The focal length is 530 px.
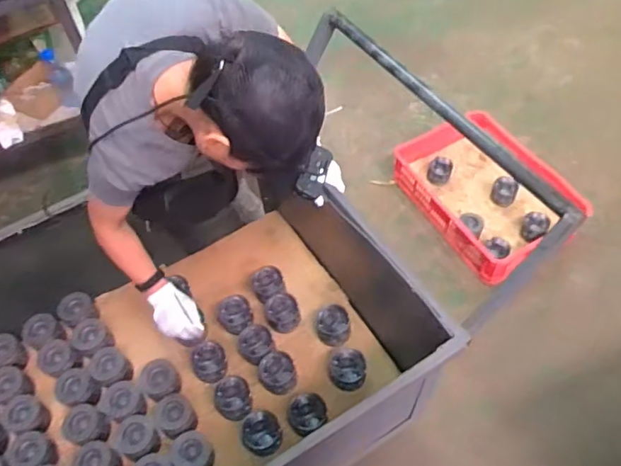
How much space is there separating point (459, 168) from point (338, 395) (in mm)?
1146

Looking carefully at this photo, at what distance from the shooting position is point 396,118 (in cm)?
224.0

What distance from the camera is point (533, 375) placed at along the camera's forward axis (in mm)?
1518

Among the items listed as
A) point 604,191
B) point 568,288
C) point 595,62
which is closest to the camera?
point 568,288

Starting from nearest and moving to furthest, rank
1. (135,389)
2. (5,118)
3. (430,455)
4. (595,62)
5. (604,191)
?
(135,389) → (430,455) → (5,118) → (604,191) → (595,62)

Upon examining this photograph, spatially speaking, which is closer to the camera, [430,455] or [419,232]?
[430,455]

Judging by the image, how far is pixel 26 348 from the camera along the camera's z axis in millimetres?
1327

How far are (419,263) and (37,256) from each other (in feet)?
4.096

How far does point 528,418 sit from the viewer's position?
1.420 meters

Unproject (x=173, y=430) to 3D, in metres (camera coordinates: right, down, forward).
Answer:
(-0.312, 0.447, 1.202)

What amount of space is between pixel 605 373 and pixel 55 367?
1.502m

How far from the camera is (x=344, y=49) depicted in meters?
2.281

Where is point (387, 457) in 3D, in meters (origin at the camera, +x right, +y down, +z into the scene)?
(0.209, 0.608, 1.437)

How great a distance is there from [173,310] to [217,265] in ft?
1.466

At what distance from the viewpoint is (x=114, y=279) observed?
1.822m

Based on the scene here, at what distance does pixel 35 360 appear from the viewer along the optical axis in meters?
1.317

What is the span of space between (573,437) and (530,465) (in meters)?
0.138

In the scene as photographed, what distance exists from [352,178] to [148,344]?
1068 millimetres

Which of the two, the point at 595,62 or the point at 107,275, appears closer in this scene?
the point at 107,275

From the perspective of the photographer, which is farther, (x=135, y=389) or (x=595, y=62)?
(x=595, y=62)

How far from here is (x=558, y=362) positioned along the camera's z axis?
155.9 centimetres

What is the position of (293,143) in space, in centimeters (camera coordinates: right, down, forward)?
(-2.5, -13.1, 77.7)

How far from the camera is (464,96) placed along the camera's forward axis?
257.8 centimetres
